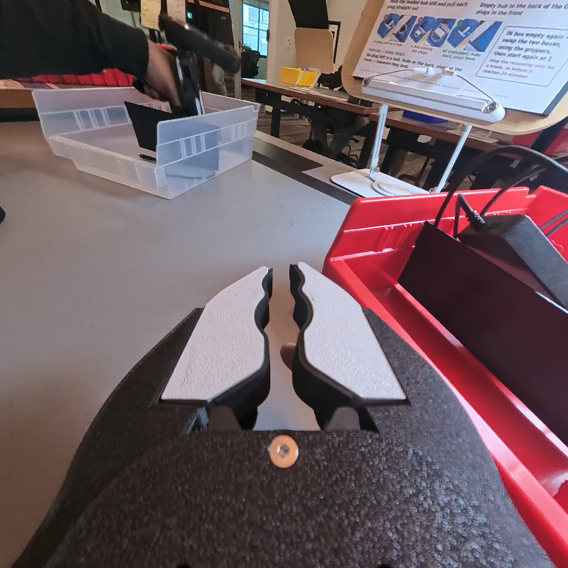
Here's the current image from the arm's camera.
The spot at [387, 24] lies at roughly 37.6 centimeters from the camera.
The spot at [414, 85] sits 36.3 centimeters from the camera.
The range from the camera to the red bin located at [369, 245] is 21.8 centimeters.
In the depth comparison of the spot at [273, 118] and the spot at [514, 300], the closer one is the spot at [514, 300].
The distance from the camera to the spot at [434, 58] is 34.6 centimeters.
